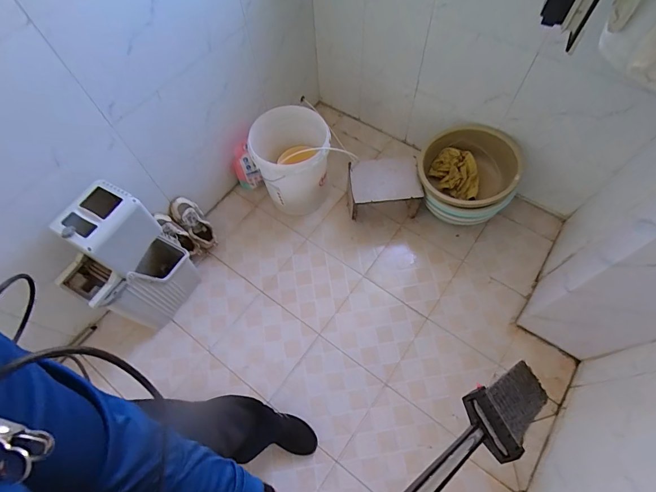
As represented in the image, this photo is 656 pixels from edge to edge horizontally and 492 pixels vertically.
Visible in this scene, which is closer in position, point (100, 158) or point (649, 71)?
point (649, 71)

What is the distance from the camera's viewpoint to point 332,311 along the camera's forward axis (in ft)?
4.64

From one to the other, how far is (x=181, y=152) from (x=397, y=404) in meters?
1.32

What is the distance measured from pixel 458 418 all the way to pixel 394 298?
481 mm

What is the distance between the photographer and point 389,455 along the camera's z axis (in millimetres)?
1200

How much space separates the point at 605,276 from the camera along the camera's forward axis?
3.057 feet

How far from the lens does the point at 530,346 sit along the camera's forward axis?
4.376 ft

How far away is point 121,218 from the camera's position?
39.52 inches

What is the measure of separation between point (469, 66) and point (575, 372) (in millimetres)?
1169

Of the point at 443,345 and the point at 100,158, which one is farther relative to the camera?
the point at 443,345

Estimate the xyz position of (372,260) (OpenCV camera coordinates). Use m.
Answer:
(0.195, 0.062, 1.533)

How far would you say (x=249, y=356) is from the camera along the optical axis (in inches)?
52.90

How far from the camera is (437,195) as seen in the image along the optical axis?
54.26 inches

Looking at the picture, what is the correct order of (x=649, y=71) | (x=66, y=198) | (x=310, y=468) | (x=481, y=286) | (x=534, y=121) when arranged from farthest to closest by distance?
1. (x=481, y=286)
2. (x=534, y=121)
3. (x=310, y=468)
4. (x=66, y=198)
5. (x=649, y=71)

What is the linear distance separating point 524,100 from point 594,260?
2.054ft

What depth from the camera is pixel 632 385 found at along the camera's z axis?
3.274 ft

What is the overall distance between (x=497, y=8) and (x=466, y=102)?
352 mm

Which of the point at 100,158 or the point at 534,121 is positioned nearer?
the point at 100,158

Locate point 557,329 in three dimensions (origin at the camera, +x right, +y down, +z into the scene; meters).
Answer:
(0.799, 0.292, 1.231)

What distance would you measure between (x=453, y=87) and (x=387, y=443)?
1.35 metres

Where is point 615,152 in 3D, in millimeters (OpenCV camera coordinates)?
(1002, -327, 1232)

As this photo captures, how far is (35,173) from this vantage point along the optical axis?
1.01 metres

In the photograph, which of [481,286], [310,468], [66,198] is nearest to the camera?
[66,198]
